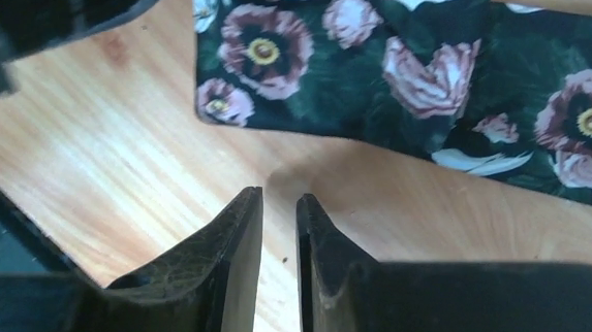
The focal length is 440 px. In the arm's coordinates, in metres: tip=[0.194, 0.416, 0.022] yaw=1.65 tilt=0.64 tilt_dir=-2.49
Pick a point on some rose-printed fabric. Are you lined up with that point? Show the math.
Rose-printed fabric: pixel (568, 105)
Going straight down, the gripper lands at: (284, 191)
Offset right in the image ≈ 0.077 m
Offset up in the image ≈ 0.041 m
Image right, in the arm's axes = (cos(yaw), sin(yaw)) = (cos(1.65), sin(1.65)) = (-0.079, 0.997)
Image up, in the arm's axes = (-sin(yaw), cos(yaw)) = (-0.997, -0.079)
Move = offset right * image right + offset up * image up = 0.077 * (-0.079, 0.997) + 0.041 * (-0.997, -0.079) = (-0.047, 0.074) m
Target = tip + move = (0.194, 0.416) + (-0.047, 0.074) = (0.147, 0.490) m
Distance to move = sqrt((-0.047)^2 + 0.074^2) = 0.088 m
Lined up (within 0.02 m)? 0.088 >= 0.02, so no
